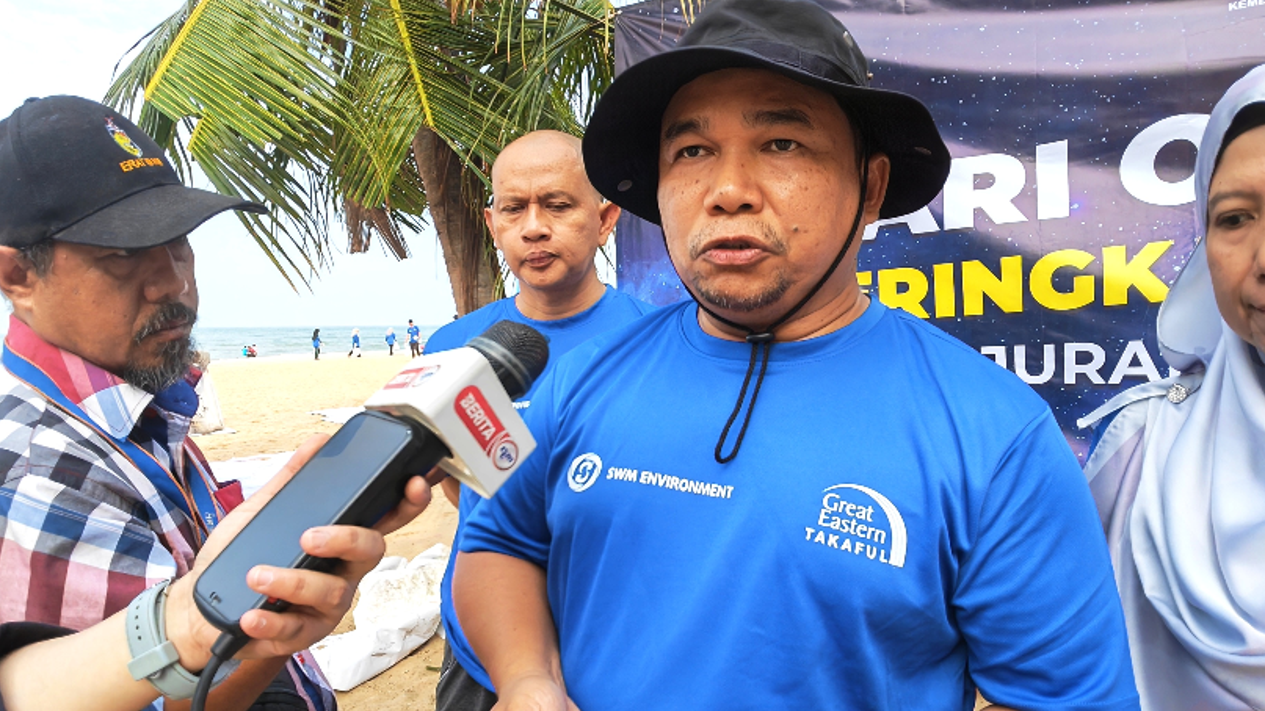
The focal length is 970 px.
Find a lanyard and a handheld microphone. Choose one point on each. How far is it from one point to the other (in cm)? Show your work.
Lanyard: pixel (134, 451), depth: about 86.0 cm
Handheld microphone: pixel (386, 461), depth: about 60.0 cm
Difference across the image: about 29.6 cm
Depth difference = 86.0 - 60.0 = 26.0 cm
Distance = sqrt(difference across the image^2 + depth difference^2) = sqrt(29.6^2 + 26.0^2) = 39.4 cm
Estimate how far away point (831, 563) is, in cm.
68.8
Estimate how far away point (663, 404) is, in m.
0.781
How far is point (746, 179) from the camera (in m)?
0.749
